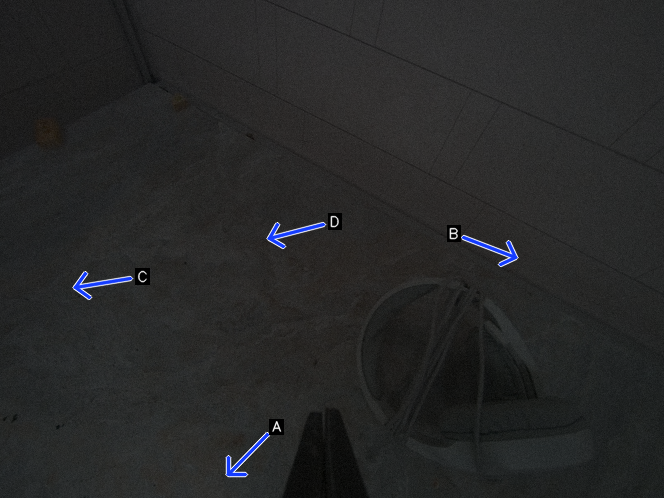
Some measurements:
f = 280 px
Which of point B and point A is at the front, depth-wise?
point A
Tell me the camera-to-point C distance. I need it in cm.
35.5
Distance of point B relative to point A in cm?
49.9
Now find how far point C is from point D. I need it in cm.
25.9
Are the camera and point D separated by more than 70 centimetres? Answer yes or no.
no
